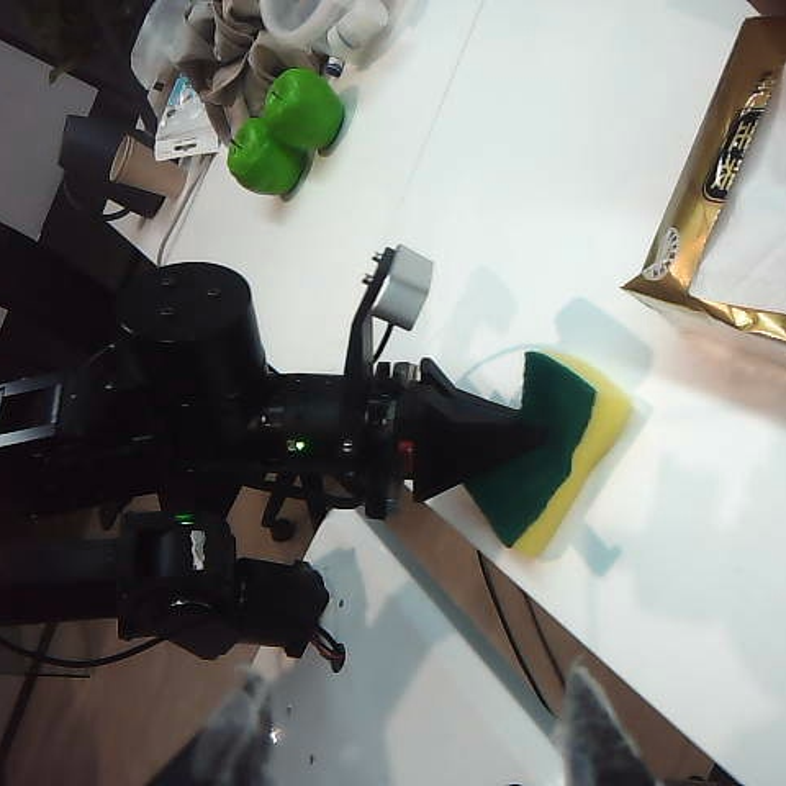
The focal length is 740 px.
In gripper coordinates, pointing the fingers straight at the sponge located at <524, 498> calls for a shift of 2.2 centimeters right and 19.2 centimeters down.
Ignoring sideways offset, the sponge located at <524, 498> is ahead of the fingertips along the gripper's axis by 26.7 centimeters.
